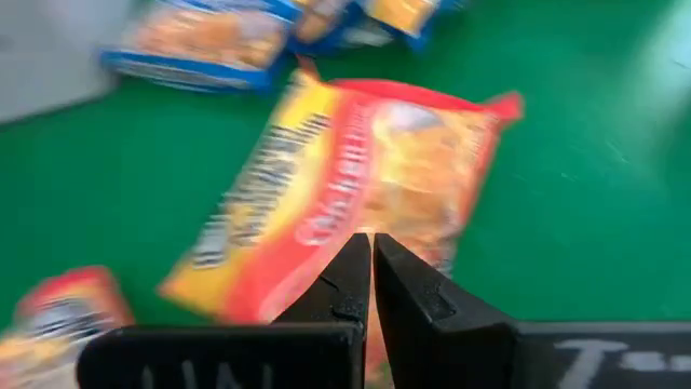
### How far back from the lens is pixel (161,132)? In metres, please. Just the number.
0.23

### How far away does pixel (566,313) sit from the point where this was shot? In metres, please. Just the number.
0.14

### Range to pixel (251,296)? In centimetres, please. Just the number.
14

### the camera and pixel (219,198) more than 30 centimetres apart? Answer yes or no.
no

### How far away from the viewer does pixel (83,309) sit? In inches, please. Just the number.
5

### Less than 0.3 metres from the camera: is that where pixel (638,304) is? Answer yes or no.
yes

